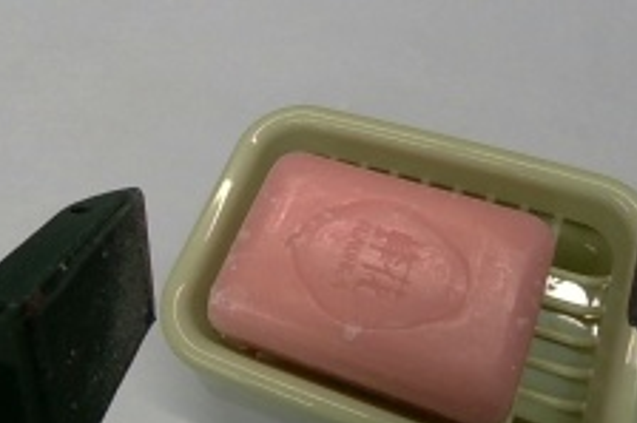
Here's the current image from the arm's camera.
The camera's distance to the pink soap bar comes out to 14.7 centimeters.
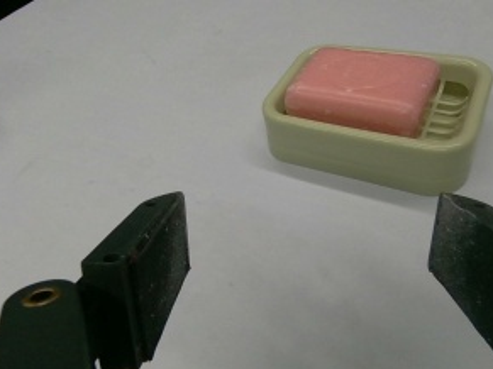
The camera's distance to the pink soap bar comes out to 19.9 centimeters.
